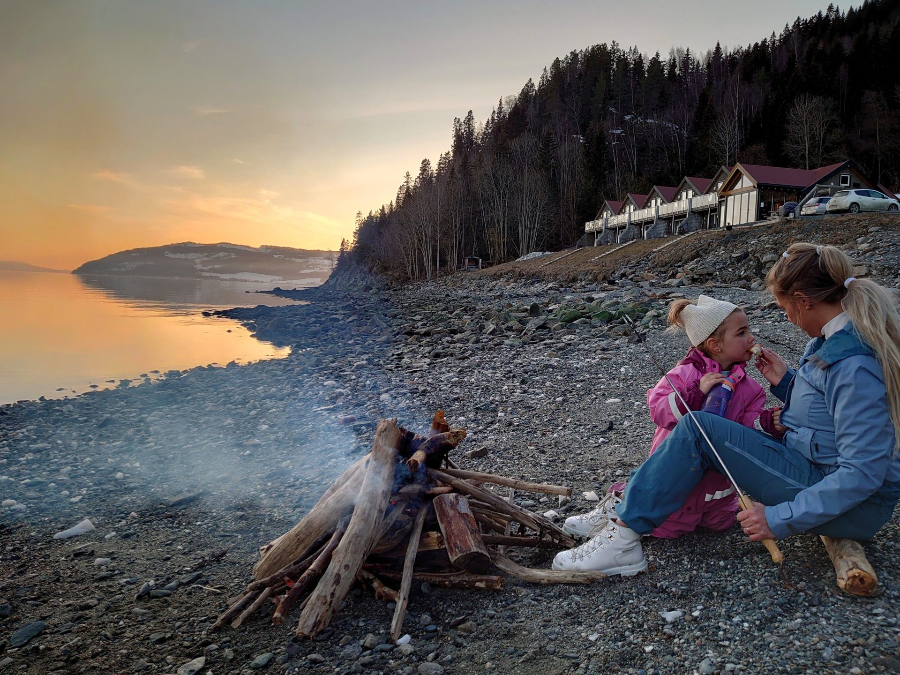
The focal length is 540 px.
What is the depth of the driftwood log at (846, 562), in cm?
260.7
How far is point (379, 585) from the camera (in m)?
3.273
